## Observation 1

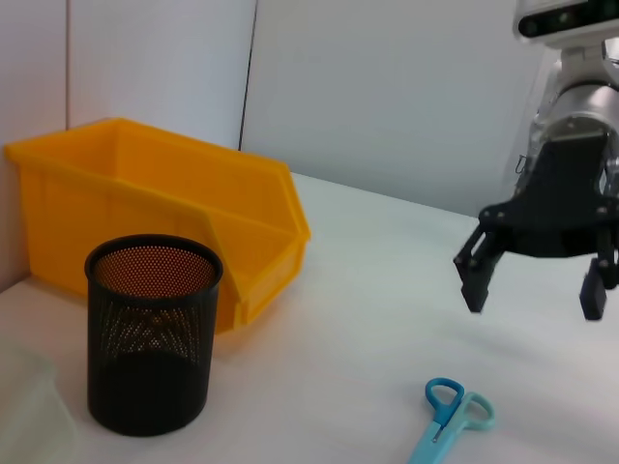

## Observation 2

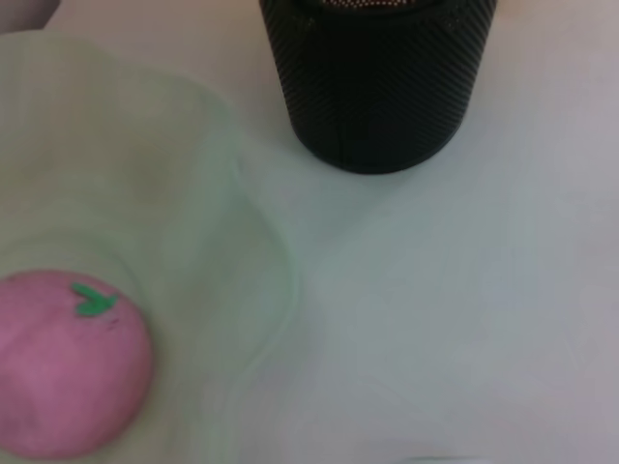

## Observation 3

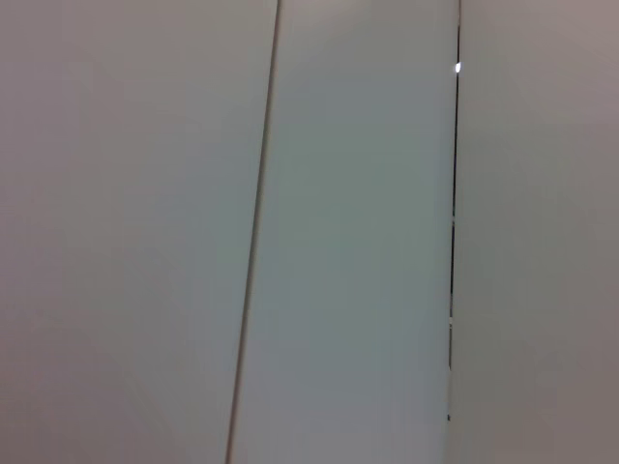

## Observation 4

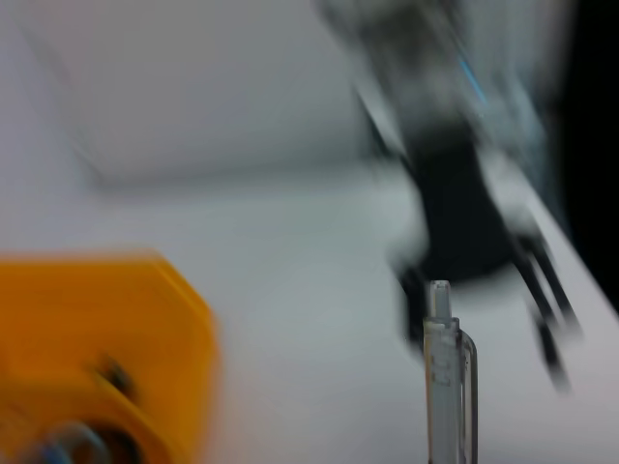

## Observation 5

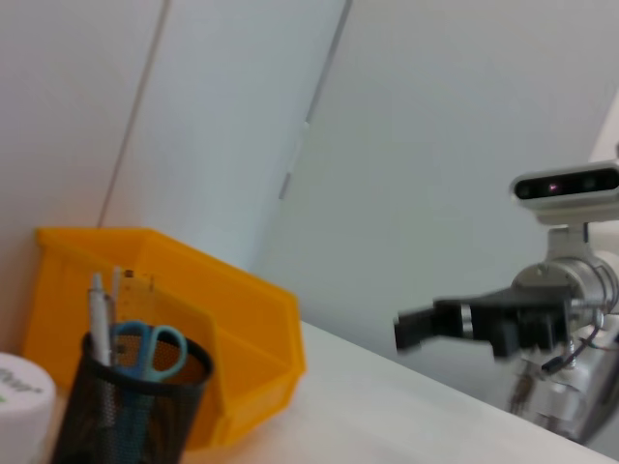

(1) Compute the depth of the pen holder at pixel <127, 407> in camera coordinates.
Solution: 33.1 cm
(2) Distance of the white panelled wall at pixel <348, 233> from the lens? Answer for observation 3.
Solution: 59.0 cm
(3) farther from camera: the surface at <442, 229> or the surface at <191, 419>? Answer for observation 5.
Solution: the surface at <442, 229>
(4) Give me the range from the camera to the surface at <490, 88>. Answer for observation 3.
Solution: 78.4 cm
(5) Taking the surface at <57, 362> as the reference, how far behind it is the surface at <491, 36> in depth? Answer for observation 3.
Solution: 44.0 cm
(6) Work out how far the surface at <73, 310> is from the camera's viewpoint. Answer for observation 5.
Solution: 47.6 cm
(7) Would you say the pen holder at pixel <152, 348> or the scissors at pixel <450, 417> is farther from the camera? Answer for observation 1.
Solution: the scissors
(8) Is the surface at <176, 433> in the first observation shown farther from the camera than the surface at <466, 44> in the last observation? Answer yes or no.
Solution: no
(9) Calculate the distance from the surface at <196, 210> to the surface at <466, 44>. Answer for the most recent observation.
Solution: 42.3 cm
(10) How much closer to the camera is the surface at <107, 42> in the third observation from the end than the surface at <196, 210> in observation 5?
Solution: 31.2 cm
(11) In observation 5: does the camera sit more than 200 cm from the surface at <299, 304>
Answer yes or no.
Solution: no
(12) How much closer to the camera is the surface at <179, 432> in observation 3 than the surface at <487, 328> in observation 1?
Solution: 13.8 cm
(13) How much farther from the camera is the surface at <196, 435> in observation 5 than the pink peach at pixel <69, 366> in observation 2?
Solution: 24.3 cm
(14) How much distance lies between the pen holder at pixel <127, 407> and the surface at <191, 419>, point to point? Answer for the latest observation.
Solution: 4.4 cm
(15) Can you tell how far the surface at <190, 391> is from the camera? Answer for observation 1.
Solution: 37.7 cm
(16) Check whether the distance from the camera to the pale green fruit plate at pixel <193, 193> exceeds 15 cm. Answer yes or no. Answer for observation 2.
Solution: yes
